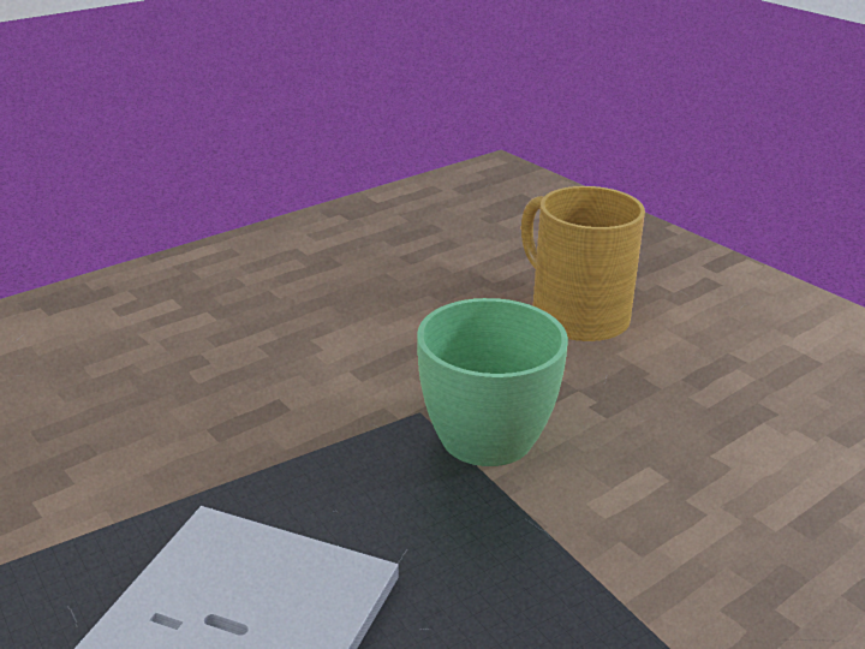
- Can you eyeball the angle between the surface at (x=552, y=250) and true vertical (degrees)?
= 0
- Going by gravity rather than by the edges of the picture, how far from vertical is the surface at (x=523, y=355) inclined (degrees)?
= 9
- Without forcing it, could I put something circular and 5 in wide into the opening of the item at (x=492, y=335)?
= no
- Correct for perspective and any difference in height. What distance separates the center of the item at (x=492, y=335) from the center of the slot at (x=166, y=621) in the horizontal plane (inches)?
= 9
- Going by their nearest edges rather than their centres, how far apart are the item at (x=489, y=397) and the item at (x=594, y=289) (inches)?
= 4
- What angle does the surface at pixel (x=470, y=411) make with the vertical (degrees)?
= 7
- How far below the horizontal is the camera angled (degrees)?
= 31
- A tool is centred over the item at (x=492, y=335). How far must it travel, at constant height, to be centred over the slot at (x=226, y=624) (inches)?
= 9
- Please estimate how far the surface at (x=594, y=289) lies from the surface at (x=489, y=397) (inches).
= 7
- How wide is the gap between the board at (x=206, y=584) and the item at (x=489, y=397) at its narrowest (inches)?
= 4
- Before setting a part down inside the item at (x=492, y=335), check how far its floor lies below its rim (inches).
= 3
